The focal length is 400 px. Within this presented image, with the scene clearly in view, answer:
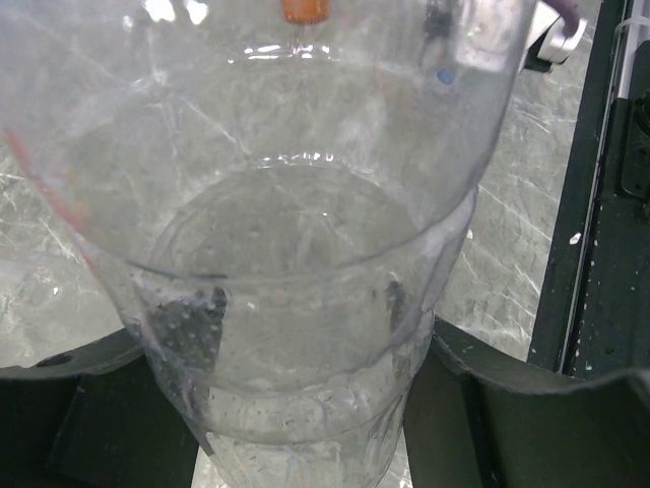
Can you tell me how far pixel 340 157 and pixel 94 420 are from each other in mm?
352

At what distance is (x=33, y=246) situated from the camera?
36.3 cm

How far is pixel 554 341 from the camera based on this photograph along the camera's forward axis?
1.085 feet

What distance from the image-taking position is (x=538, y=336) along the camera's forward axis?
0.332 metres

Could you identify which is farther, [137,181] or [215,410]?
[137,181]

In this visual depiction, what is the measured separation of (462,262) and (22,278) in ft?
1.289

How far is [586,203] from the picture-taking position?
0.373 meters

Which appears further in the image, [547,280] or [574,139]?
[574,139]

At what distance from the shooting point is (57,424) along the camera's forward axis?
0.081 m

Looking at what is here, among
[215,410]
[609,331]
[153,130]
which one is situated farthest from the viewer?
[153,130]

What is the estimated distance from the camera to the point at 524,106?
409 millimetres

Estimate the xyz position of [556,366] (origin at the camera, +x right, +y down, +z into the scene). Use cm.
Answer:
(19.1, 9.9, 32.4)

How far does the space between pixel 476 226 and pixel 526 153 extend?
0.323 feet

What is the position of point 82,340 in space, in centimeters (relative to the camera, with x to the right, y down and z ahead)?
(-20.4, 7.9, 33.3)

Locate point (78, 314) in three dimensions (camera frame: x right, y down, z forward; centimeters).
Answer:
(-21.2, 5.9, 34.0)

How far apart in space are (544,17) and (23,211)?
0.454 m

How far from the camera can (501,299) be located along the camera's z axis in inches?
13.36

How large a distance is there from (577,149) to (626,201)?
67 mm

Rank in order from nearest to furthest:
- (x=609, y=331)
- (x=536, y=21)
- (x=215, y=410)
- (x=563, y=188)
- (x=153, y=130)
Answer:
(x=215, y=410)
(x=536, y=21)
(x=609, y=331)
(x=563, y=188)
(x=153, y=130)

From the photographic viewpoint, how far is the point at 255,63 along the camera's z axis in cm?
42.1

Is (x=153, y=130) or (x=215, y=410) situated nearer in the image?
(x=215, y=410)

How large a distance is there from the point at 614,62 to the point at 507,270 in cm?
28.4

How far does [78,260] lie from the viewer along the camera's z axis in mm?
357
